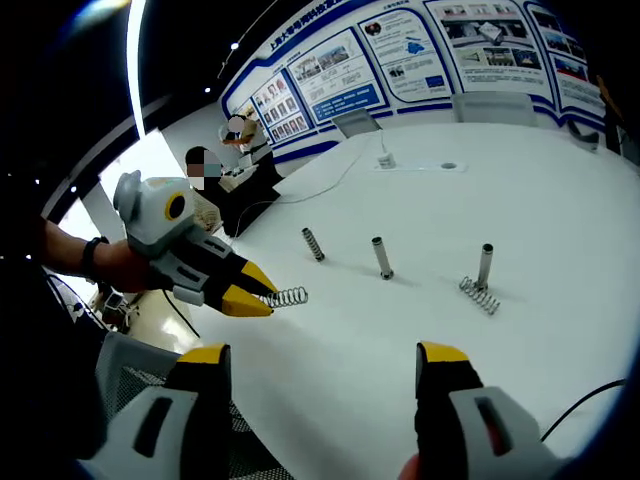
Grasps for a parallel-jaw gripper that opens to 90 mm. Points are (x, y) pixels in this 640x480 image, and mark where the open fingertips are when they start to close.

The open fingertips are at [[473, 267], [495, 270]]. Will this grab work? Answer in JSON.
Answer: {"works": true}

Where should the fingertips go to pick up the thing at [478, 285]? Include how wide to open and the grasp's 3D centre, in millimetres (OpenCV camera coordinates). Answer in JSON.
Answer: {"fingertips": [[473, 261], [489, 282]], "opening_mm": 33, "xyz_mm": [156, 24, 165]}

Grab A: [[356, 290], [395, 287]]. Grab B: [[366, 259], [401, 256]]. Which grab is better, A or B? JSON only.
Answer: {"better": "B", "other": "misses"}

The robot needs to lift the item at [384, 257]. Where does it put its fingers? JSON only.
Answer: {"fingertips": [[369, 264], [396, 255]]}

